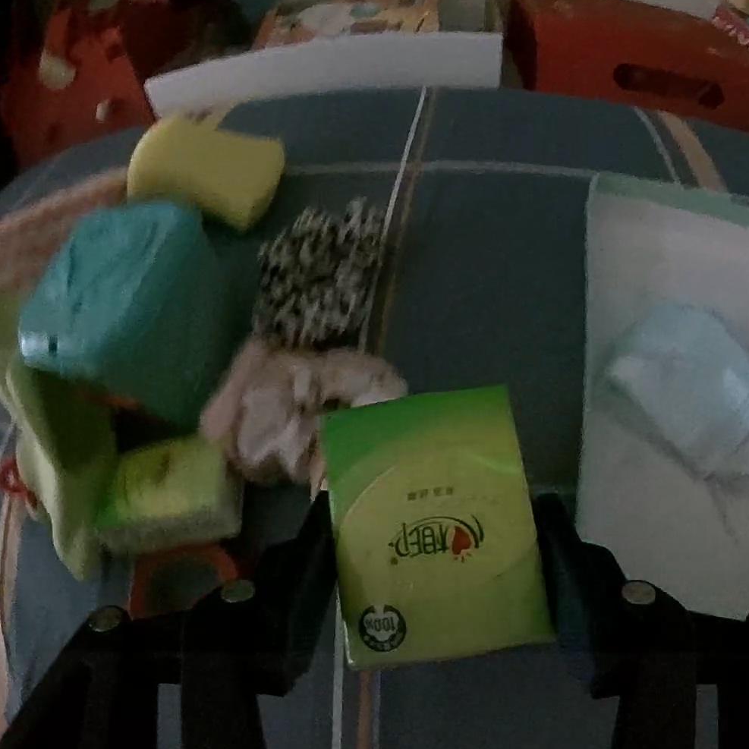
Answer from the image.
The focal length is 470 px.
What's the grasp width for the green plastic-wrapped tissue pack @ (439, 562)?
4.3 cm.
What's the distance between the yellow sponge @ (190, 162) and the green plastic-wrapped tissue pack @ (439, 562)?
25.9 cm.
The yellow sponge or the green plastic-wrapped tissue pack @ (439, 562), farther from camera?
The yellow sponge.
